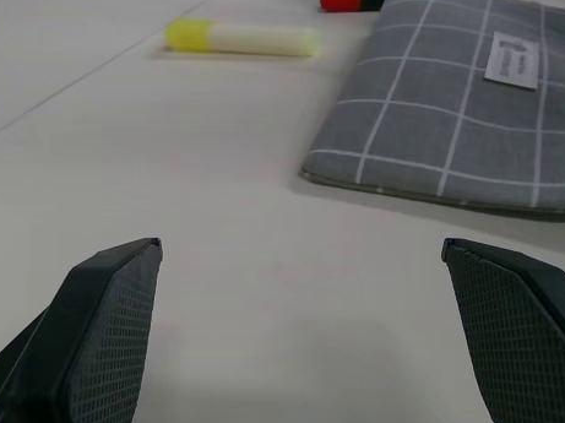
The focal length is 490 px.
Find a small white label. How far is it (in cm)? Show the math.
Location: (512, 64)
Edges: (490, 55), (538, 66)
Apparent size = sqrt((538 - 490)^2 + (66 - 55)^2) = 49 px
True size: about 2.6 cm
Distance = focal length * true size / apparent size = 490 * 2.6 / 49 = 26.0 cm
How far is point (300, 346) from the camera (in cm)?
15.3
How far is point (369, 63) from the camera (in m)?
0.279
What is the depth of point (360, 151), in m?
0.227
